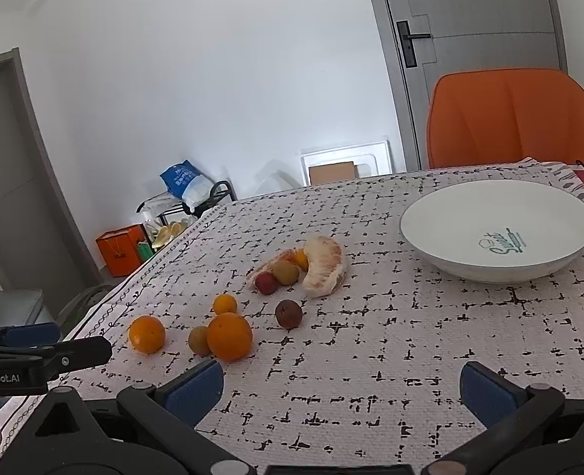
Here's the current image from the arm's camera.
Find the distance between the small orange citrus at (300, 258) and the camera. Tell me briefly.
Its depth is about 16.1 in.

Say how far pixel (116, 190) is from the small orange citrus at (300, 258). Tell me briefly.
Approximately 96.6 in.

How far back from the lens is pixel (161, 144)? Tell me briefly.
Pixel (161, 144) sits about 86.7 in away.

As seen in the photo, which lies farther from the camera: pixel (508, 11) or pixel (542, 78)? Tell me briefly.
Pixel (508, 11), it's more distant.

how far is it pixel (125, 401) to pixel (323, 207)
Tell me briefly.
approx 20.0 in

